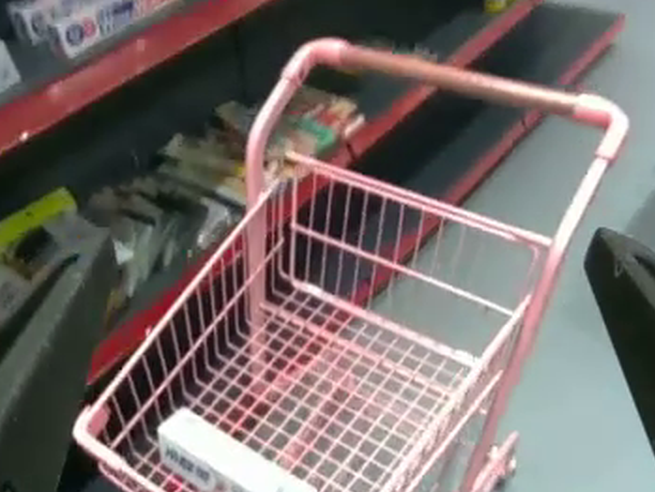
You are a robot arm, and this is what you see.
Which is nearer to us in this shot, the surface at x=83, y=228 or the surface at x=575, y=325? surface at x=83, y=228
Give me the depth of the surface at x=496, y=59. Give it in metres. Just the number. 2.20
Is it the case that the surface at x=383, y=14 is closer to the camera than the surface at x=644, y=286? no
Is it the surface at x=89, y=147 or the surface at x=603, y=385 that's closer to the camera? surface at x=89, y=147
